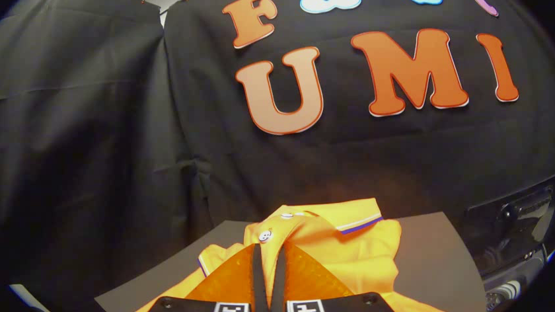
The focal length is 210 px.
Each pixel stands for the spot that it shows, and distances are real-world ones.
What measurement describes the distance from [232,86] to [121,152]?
19.79 inches

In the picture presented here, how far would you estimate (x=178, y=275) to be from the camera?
265 mm

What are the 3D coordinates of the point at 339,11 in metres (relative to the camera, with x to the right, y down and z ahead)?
(0.235, -0.602, 0.575)

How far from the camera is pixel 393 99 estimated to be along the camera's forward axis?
587 millimetres

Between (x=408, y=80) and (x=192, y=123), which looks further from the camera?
(x=192, y=123)

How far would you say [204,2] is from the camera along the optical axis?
2.363ft

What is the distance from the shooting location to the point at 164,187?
28.33 inches

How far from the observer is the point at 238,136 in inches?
32.11

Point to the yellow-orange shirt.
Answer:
(349, 254)

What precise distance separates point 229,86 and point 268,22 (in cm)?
33.9

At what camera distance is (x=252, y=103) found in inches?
30.06

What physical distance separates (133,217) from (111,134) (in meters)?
0.340

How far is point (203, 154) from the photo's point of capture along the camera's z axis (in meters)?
0.838

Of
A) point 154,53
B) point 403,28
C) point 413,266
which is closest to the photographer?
point 413,266

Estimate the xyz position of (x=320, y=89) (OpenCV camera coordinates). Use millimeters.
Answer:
(146, -253, 669)

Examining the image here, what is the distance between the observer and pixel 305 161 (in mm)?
744

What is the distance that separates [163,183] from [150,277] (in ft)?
1.738

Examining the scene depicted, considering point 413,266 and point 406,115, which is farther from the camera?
point 406,115
